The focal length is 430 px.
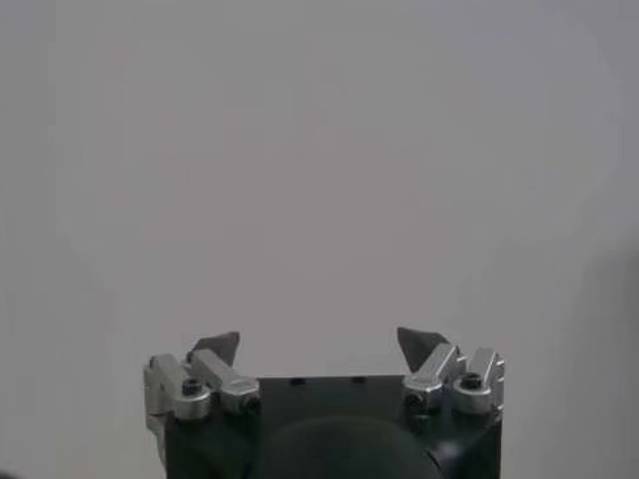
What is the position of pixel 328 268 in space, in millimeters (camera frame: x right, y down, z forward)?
(11, 38, 557)

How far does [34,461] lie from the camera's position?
1.538 feet

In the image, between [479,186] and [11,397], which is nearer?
[11,397]

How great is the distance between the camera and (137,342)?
1.671ft

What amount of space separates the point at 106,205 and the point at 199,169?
0.126m

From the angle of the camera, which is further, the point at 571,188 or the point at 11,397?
the point at 571,188

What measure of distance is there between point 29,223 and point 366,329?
0.439 meters

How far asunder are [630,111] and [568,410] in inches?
17.95

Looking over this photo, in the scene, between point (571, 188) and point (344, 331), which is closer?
point (344, 331)

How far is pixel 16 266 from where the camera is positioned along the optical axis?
511mm

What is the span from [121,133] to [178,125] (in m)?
0.074

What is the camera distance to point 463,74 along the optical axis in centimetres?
65.0

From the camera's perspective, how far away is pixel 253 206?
56.7 centimetres

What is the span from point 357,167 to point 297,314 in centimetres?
21.6

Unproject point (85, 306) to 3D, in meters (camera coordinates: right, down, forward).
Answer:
(-0.283, 0.081, 0.512)

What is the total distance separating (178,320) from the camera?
1.711 ft

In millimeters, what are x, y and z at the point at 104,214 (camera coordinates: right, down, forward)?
(-272, -32, 539)

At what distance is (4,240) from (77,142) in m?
0.149

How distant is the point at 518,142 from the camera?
0.633 meters

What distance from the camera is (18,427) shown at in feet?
1.551

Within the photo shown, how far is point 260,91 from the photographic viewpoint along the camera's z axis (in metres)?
0.602
